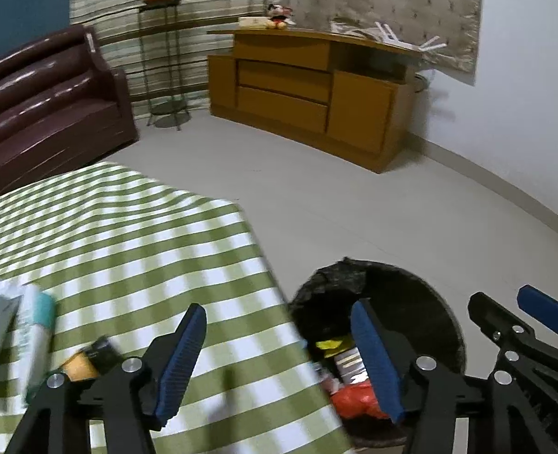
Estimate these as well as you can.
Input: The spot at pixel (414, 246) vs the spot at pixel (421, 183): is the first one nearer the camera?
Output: Yes.
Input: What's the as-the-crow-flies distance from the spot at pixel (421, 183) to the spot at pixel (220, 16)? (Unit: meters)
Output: 1.82 metres.
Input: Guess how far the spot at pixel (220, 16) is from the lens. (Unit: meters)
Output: 1.65 metres.
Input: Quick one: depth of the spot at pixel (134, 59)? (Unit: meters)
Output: 1.58 metres.
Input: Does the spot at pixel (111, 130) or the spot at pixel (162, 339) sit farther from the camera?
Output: The spot at pixel (111, 130).
